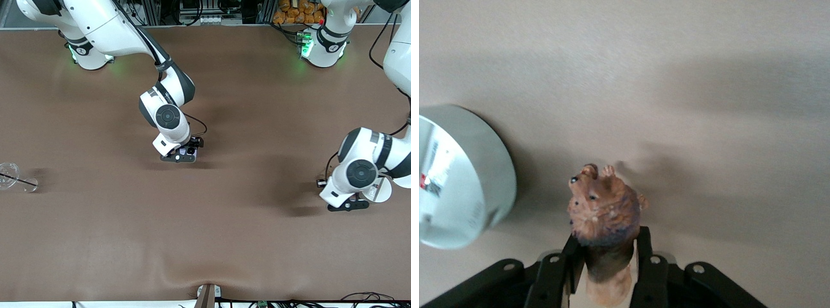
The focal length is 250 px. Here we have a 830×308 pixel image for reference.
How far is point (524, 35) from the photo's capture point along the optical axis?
0.173m

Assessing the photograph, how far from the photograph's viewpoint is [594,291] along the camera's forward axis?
0.460 feet

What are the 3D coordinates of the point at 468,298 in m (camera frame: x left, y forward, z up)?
(0.057, 0.090, -0.052)

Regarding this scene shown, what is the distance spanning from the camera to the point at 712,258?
0.633 ft

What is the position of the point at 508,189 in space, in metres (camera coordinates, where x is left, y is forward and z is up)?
(0.098, 0.205, -0.027)

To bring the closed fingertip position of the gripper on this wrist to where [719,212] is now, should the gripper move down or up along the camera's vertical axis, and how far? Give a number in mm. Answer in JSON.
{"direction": "up", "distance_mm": 22}

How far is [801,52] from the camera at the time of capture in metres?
0.139

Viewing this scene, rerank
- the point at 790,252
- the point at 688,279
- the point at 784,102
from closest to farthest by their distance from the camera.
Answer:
the point at 688,279, the point at 784,102, the point at 790,252

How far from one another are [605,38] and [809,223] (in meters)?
0.184

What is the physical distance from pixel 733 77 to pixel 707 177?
0.222 feet

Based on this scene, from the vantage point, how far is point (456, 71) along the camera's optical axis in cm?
19.4

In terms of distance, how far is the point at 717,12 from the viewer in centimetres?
14.3

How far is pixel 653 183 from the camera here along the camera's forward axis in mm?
185

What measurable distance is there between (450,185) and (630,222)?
153 millimetres

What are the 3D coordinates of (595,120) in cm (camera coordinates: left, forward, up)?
(2.2, 18.0, 2.6)

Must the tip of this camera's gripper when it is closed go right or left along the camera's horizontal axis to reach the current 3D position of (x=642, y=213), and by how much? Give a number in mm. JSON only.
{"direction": "right", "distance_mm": 23}

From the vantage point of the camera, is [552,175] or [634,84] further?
[552,175]

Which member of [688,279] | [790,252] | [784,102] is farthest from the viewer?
[790,252]

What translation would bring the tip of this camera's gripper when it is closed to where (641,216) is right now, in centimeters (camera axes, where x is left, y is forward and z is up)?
(-2.2, 3.2, 1.6)

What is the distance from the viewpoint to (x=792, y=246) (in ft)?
0.574

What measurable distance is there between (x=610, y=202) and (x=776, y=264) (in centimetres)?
15.3

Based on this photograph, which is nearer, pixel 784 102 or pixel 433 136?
pixel 784 102

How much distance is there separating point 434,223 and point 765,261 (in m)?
0.264

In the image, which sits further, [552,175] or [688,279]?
[552,175]

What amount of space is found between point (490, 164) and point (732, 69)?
0.591 feet

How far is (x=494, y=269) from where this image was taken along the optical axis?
107mm

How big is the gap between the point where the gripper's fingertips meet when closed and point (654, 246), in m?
0.051
